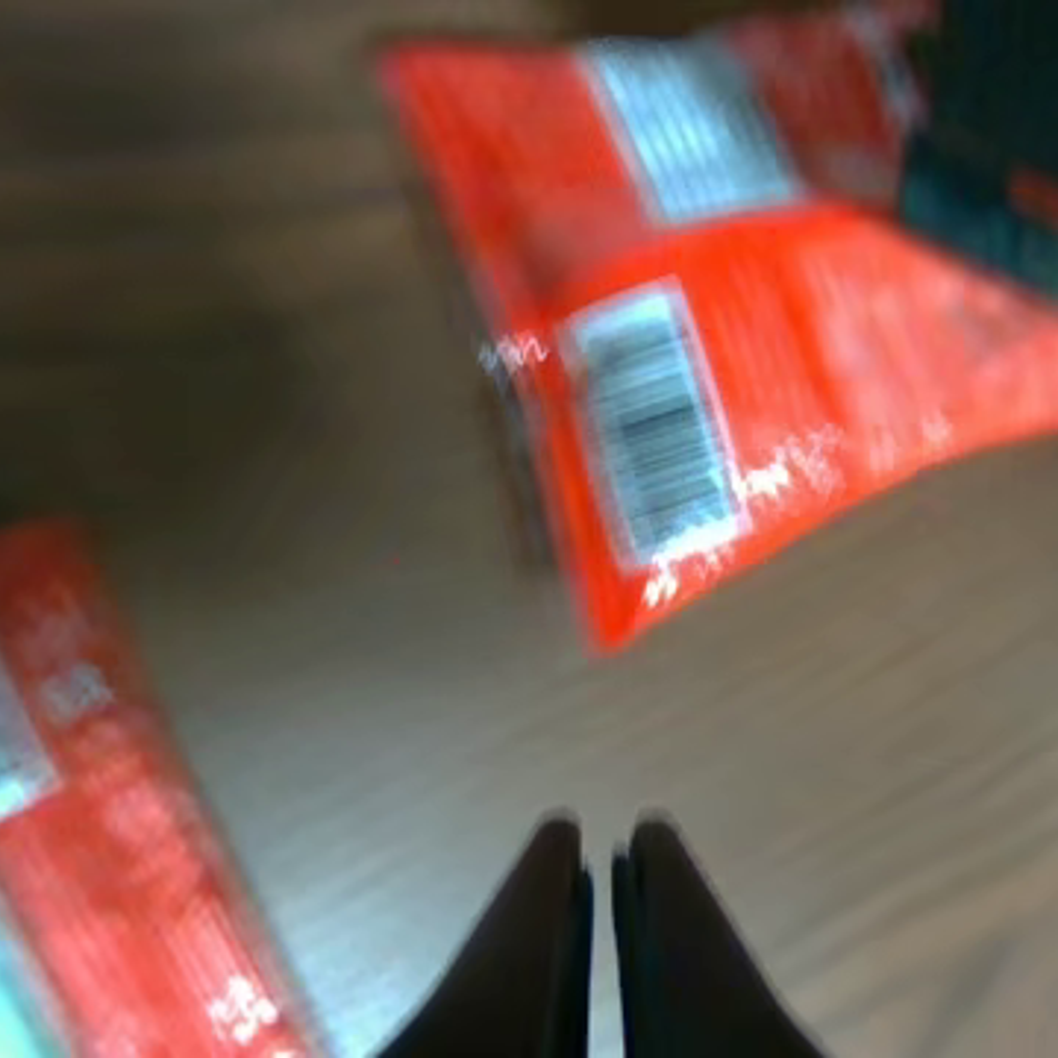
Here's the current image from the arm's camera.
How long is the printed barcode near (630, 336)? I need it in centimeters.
4.4
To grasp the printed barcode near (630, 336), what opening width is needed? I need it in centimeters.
2.0
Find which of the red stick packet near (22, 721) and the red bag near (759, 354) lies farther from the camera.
red bag
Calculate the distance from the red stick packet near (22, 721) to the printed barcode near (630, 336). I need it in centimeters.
11.2
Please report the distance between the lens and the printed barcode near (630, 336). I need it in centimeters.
16.2
